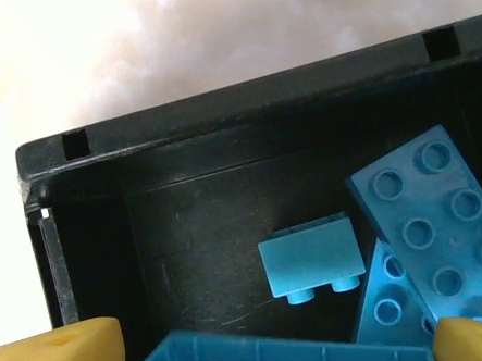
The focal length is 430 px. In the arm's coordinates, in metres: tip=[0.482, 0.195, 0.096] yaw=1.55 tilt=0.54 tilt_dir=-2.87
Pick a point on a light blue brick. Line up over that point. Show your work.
Light blue brick: pixel (305, 257)
Spot straight below the gripper: (278, 339)
Offset right in the picture ≈ 0.001 m
Offset up in the picture ≈ 0.012 m
Picture right, in the arm's axes = (cos(yaw), sin(yaw)) = (cos(1.55), sin(1.55)) = (0.021, 1.000)
Picture up, in the arm's axes = (-sin(yaw), cos(yaw)) = (-1.000, 0.021)
Move = offset right · picture right + offset up · picture up = 0.001 · (0.021, 1.000) + 0.012 · (-1.000, 0.021) = (-0.012, 0.001) m
Target = tip + move = (0.482, 0.195) + (-0.012, 0.001) = (0.470, 0.196) m
Distance to move = √((-0.012)² + 0.001²) = 0.012 m
Lined up already (within 0.02 m)? 0.012 < 0.02, so yes
